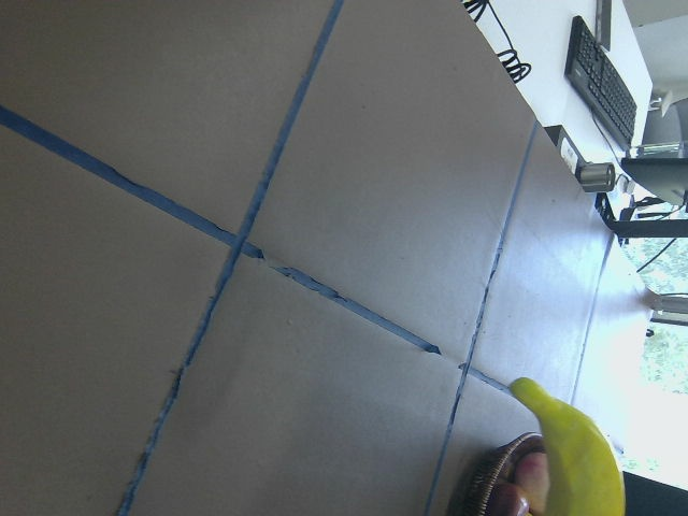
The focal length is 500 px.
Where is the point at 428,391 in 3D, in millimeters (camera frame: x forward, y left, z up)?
(606, -101, -159)

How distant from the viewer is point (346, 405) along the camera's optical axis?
50.6 cm

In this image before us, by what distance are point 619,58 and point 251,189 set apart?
1.270m

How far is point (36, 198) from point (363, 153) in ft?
0.976

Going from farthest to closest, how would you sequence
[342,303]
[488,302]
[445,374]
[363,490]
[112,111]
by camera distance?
[488,302] > [445,374] > [363,490] > [342,303] > [112,111]

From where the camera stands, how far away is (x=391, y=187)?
53.9 cm

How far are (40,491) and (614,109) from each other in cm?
138.7

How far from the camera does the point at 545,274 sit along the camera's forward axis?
0.825 m

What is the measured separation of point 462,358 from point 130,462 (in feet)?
1.418

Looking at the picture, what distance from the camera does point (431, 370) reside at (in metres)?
0.609

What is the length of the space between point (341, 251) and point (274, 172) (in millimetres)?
107

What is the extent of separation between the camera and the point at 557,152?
83.3cm

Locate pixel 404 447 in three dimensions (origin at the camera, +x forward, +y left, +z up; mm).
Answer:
(578, -70, -216)

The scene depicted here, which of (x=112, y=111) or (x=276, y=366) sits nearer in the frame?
(x=112, y=111)

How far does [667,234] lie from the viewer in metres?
1.119

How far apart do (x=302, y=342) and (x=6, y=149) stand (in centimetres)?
27.1

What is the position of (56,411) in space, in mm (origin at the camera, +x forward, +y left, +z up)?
(317, 183, -96)

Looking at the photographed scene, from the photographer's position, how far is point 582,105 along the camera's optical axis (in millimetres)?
1128

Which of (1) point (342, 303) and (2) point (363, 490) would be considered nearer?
(1) point (342, 303)

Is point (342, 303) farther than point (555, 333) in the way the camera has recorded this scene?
No

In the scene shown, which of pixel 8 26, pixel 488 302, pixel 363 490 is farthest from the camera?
pixel 488 302

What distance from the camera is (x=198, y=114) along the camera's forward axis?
376 millimetres

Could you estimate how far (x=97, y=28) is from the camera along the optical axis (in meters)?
0.323
